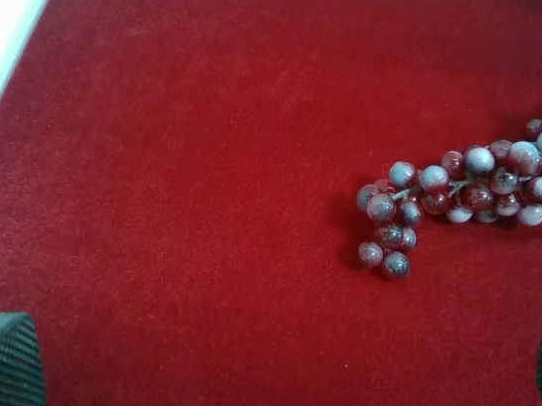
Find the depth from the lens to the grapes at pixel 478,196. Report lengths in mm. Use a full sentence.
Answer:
Relative to the camera, the grapes at pixel 478,196 sit at a depth of 395 millimetres.
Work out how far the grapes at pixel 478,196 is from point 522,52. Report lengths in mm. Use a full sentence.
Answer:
Measured point to point, the grapes at pixel 478,196 and point 522,52 are 192 millimetres apart.
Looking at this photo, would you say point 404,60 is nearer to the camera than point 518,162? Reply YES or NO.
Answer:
NO
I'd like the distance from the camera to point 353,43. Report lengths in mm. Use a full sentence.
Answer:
Point 353,43 is at a depth of 523 millimetres.
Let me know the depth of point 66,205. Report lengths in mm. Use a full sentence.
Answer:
The scene depth at point 66,205 is 424 millimetres.
